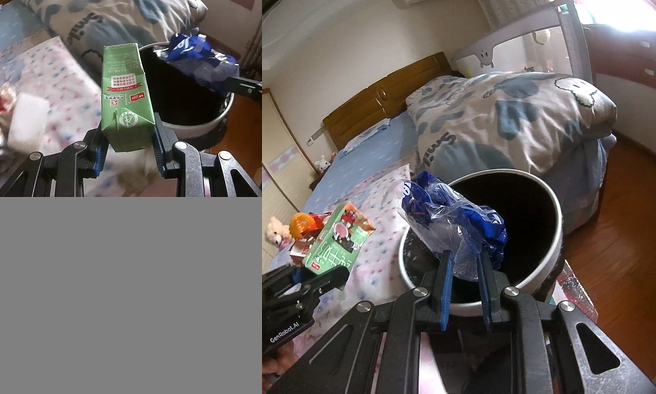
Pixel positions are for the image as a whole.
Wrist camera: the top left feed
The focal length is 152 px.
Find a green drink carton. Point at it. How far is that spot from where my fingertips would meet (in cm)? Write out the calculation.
Where the fingertips would meet: at (128, 118), depth ≈ 13.1 cm
Green drink carton: at (126, 99), depth ≈ 9.9 cm
Ahead = object depth − fingertip depth = 9.9 − 13.1 = -3.2 cm
Right of the fingertips ≈ -0.2 cm
Down from the fingertips ≈ -2.1 cm
Distance = √(ahead² + right² + down²) = √((-3.2)² + (-0.2)² + (-2.1)²) = 3.8 cm
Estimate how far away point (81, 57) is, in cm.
42.2
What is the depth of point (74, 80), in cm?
26.2
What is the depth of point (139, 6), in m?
0.46
